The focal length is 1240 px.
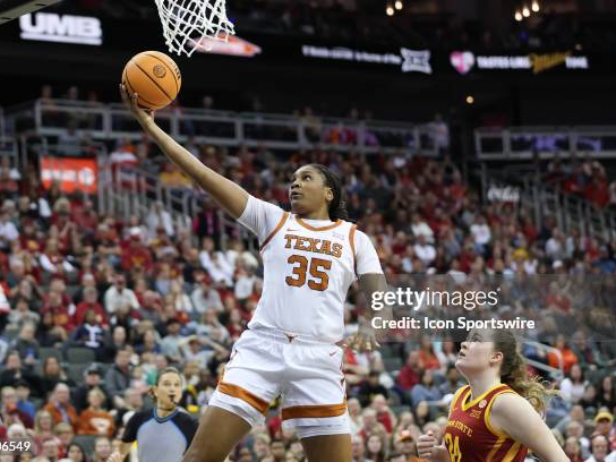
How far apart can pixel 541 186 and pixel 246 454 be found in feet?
50.7

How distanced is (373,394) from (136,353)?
295cm

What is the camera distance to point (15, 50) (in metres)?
23.4

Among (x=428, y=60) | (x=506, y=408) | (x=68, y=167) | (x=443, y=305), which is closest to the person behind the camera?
(x=506, y=408)

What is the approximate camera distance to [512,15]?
103ft

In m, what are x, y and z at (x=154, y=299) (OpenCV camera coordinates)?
(-2.04, 0.91, 16.42)

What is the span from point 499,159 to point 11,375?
16589mm

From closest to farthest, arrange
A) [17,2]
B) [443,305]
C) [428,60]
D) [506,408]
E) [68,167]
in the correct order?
[506,408] → [17,2] → [443,305] → [68,167] → [428,60]

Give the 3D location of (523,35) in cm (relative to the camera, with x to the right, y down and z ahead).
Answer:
(505, -457, 2901)

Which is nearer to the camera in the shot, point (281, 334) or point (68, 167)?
point (281, 334)

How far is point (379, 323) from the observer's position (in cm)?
639

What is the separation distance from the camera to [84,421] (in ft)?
43.5

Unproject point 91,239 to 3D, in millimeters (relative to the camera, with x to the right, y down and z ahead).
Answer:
(-3200, 125, 18234)

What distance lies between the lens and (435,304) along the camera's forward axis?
48.7 feet

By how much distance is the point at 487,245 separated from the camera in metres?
22.5

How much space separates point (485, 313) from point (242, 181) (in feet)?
26.6

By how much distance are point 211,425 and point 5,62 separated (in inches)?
838

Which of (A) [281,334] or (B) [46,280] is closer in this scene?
(A) [281,334]

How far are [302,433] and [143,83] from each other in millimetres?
1921

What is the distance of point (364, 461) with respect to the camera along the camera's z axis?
1313cm

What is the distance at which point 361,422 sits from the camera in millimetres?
13913

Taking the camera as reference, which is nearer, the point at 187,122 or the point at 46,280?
the point at 46,280

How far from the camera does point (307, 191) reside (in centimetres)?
639
